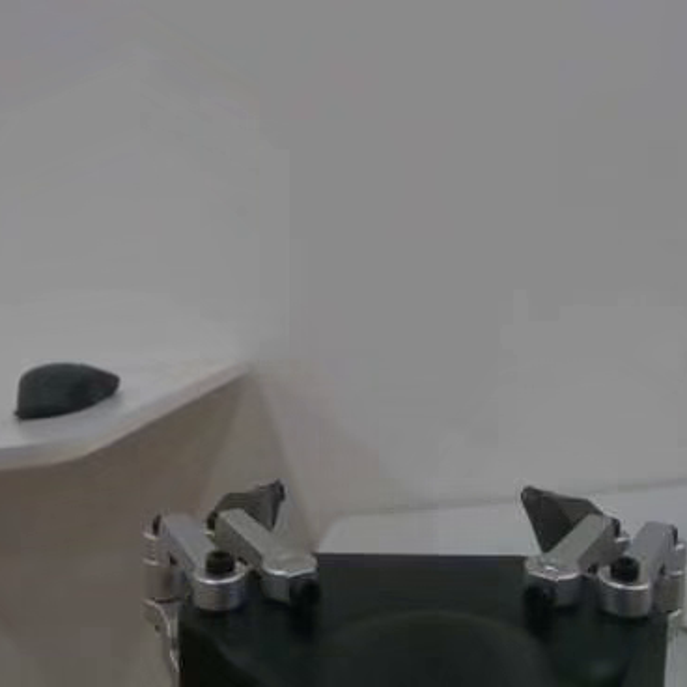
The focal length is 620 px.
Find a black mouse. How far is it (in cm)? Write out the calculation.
Location: (62, 387)
Opposite edges: (20, 394), (118, 380)
Apparent size = √((118 − 20)² + (394 − 380)²) = 99 px
Real size ≈ 8.3 cm
Distance from the camera = focal length × real size ÷ apparent size = 620 × 8.3 ÷ 99 = 52.0 cm
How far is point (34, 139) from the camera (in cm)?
70.4
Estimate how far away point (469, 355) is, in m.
0.699
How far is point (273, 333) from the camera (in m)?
0.719
